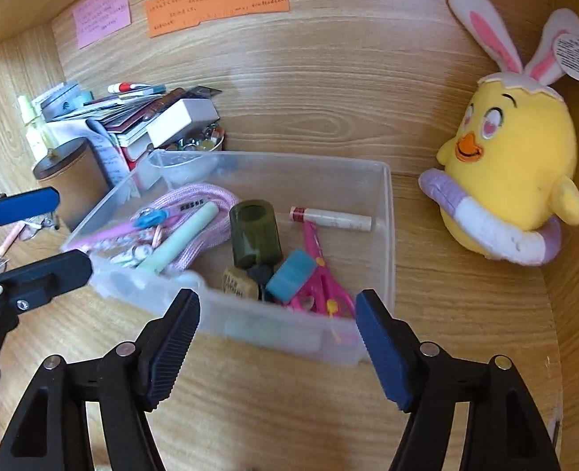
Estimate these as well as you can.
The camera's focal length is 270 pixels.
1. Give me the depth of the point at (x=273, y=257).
about 8.6 inches
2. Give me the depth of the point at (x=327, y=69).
about 10.8 inches
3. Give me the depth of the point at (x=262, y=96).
about 12.6 inches
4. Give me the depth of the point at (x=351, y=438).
about 5.6 inches
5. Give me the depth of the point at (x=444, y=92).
about 9.8 inches
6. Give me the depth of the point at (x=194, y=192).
about 10.5 inches
